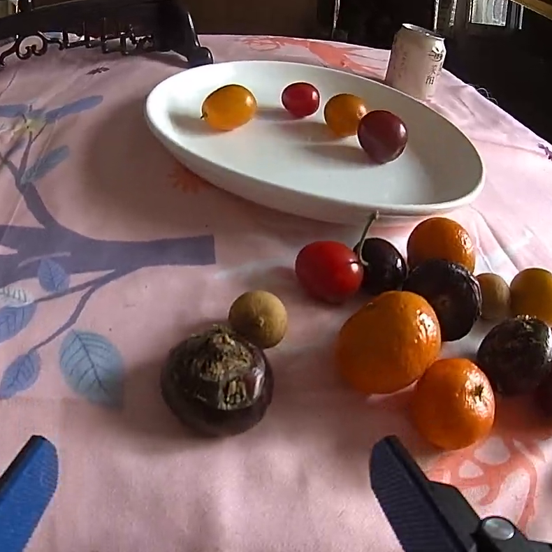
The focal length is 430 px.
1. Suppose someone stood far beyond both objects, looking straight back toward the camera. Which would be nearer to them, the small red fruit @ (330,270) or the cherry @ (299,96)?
the cherry
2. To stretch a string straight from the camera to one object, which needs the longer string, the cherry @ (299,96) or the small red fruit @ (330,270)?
the cherry
